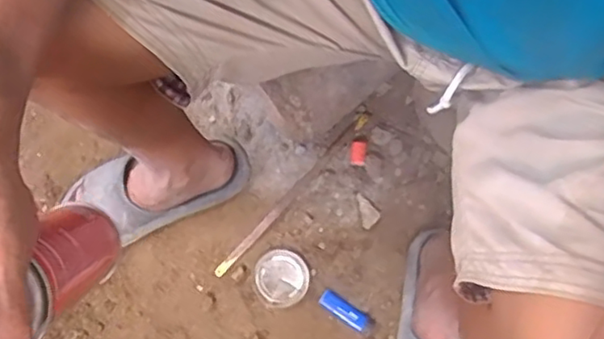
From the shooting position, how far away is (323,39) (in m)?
0.561

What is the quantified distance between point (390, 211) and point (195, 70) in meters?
0.448

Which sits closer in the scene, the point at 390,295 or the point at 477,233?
the point at 477,233

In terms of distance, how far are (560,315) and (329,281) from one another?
50.0 cm

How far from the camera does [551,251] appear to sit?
40.0 cm

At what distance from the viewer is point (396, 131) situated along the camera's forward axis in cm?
88.5

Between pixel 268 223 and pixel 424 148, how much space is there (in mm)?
245

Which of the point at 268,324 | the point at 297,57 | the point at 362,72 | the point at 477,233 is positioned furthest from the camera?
the point at 268,324

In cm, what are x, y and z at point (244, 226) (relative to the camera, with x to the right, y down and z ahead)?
(-8.1, 8.0, 86.7)

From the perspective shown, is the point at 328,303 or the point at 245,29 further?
the point at 328,303

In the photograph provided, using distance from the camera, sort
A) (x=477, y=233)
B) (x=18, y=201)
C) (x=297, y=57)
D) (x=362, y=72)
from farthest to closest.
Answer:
(x=362, y=72) → (x=297, y=57) → (x=477, y=233) → (x=18, y=201)

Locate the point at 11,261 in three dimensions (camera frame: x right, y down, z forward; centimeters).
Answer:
(-13.1, 4.1, 27.9)

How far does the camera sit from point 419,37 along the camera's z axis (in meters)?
0.521

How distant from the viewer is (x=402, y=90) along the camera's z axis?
2.923ft

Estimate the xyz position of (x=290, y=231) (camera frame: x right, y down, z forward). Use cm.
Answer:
(-1.6, 8.6, 86.6)

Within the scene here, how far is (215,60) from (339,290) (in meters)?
0.442

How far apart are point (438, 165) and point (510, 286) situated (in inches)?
18.25

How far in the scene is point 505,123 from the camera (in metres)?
0.510

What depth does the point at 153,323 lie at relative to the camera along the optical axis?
856mm

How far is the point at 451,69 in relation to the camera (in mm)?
534

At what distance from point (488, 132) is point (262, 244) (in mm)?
423

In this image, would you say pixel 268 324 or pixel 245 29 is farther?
pixel 268 324

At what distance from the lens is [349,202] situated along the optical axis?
2.858 feet
